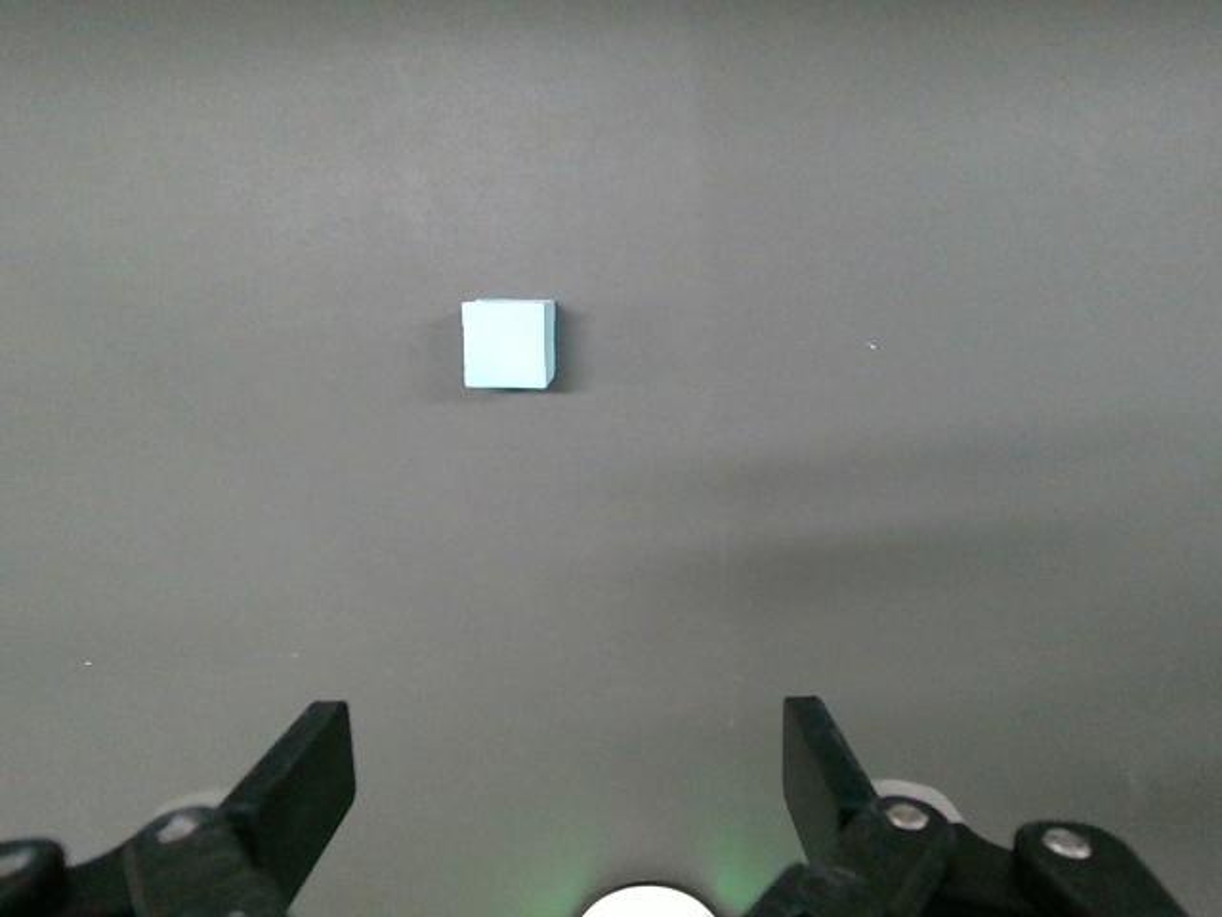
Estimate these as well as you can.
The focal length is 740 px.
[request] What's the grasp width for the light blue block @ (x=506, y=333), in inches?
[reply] The light blue block @ (x=506, y=333): about 2.5 in.
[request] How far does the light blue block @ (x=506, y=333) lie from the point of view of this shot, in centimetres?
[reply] 51.7 cm.
